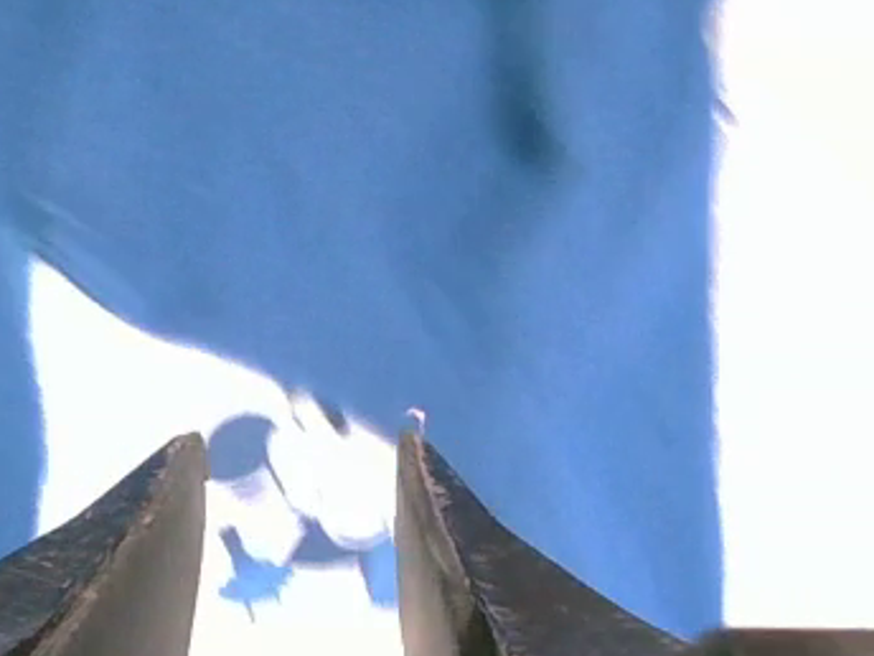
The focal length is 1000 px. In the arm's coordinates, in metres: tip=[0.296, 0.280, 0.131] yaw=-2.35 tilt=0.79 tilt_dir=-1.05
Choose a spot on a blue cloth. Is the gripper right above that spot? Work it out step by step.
Blue cloth: pixel (298, 36)
Where the gripper would land: (198, 353)
Error right in the image ≈ 0.026 m
Error up in the image ≈ 0.082 m
Image right, in the arm's axes = (cos(yaw), sin(yaw)) = (cos(-2.35), sin(-2.35)) = (-0.703, -0.711)
Image up, in the arm's axes = (-sin(yaw), cos(yaw)) = (0.711, -0.703)
Move = error right · image right + error up · image up = 0.026 · (-0.703, -0.711) + 0.082 · (0.711, -0.703) = (0.040, -0.076) m
New position = tip + move = (0.296, 0.280) + (0.040, -0.076) = (0.336, 0.204) m
Length of the move = √(0.040² + (-0.076)²) = 0.086 m
Lined up (within 0.02 m)? 0.086 ≥ 0.02, so no
